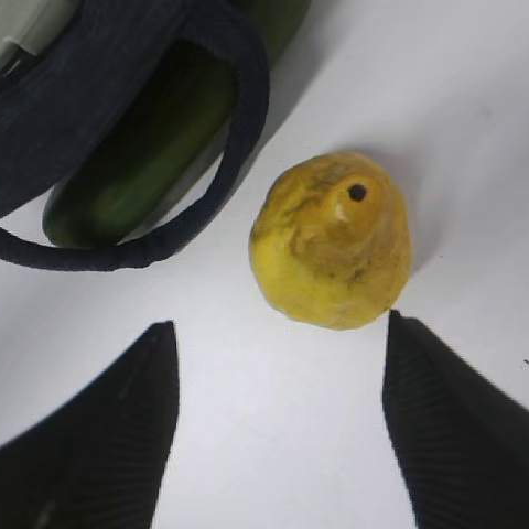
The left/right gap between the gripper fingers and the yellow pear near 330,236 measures 2 cm to the right.
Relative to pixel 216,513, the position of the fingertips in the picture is higher.
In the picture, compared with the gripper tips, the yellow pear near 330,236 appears higher.
